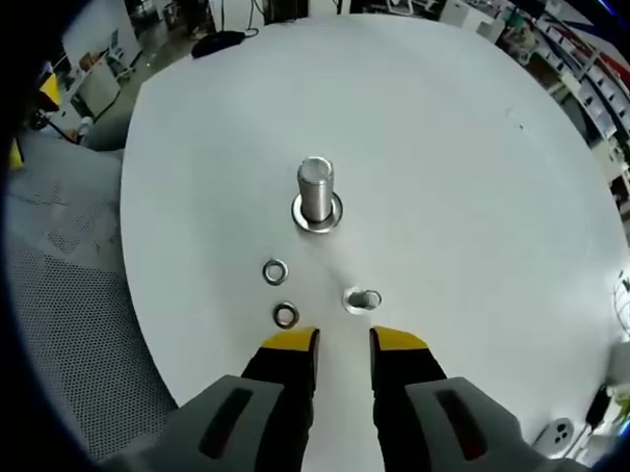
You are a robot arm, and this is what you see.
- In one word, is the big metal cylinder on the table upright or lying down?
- Upright
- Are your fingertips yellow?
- Yes, they are.
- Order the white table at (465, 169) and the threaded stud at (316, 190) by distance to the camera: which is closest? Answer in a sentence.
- Between the white table at (465, 169) and the threaded stud at (316, 190), the one that comes first in depth is the threaded stud.
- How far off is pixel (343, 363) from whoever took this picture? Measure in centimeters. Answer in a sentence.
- In this image, the depth of pixel (343, 363) is roughly 14.0 centimeters.
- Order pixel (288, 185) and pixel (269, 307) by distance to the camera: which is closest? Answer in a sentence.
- Between pixel (288, 185) and pixel (269, 307), the one more in the foreground is pixel (269, 307).
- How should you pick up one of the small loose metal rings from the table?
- Pinch its outer edges gently with your fingertips.
